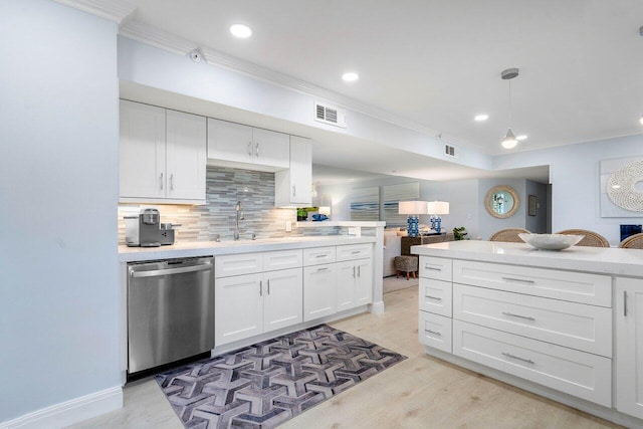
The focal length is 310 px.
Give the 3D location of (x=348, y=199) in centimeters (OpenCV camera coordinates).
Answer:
(94, -53, 1102)

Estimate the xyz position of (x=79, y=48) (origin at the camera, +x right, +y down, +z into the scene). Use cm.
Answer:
(-138, -95, 179)

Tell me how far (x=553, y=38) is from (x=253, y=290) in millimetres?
3024

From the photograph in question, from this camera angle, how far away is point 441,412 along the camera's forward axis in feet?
6.13

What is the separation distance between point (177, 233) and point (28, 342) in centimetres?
145

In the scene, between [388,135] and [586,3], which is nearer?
[586,3]

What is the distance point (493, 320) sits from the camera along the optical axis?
2.17 meters

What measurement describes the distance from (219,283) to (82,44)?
71.4 inches

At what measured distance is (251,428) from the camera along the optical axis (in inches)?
68.0

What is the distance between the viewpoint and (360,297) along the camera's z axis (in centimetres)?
369

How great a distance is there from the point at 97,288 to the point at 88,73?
4.11 feet

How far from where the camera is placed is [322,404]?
1.95 metres

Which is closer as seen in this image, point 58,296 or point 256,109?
point 58,296

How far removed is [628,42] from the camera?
2275mm

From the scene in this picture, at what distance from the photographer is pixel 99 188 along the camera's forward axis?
1841 millimetres

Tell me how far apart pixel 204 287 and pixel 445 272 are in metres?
1.90

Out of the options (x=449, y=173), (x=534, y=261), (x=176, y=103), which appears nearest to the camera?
(x=534, y=261)

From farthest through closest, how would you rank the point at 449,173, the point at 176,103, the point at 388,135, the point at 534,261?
the point at 449,173, the point at 388,135, the point at 176,103, the point at 534,261

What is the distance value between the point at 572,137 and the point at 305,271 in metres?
4.72

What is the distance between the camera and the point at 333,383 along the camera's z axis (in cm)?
219

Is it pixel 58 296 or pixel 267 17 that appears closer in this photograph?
pixel 58 296

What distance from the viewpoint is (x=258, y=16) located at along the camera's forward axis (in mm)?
2029

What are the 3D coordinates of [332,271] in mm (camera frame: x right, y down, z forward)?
(115, 624, 3406)
